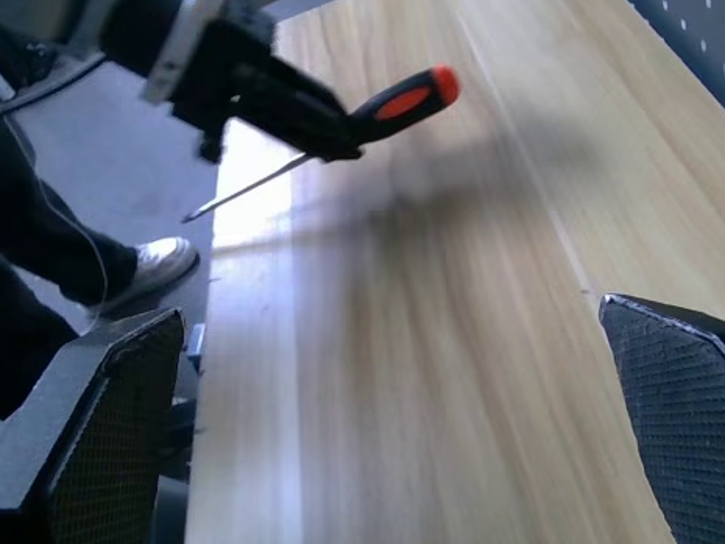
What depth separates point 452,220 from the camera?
323 mm

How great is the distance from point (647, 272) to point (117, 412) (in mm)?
247

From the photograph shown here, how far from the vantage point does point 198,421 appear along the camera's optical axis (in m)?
0.297

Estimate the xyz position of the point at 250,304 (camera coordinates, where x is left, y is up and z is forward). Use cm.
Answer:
(6.1, -1.8, 33.4)

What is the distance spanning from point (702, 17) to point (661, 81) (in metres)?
0.043

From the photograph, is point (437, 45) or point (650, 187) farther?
point (437, 45)

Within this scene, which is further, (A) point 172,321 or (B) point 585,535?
(B) point 585,535

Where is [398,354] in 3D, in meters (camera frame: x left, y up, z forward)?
(-0.017, -0.038, 0.282)

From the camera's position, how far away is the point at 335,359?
11.50 inches

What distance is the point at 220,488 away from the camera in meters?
0.270

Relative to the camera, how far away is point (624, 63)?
35.9 cm

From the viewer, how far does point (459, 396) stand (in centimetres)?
25.9

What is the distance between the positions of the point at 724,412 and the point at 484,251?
23.3 centimetres

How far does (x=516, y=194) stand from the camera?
0.321m

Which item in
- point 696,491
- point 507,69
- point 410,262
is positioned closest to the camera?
point 696,491

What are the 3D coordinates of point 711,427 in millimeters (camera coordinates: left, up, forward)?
(-43, -19, 76)

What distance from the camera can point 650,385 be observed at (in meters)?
0.091

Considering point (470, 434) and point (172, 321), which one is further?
point (470, 434)

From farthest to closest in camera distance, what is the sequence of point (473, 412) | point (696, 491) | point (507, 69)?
1. point (507, 69)
2. point (473, 412)
3. point (696, 491)

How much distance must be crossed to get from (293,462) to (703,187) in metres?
0.224

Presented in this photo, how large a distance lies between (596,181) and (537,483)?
157 mm

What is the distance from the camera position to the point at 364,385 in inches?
10.93

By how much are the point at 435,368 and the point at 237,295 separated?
0.418 feet
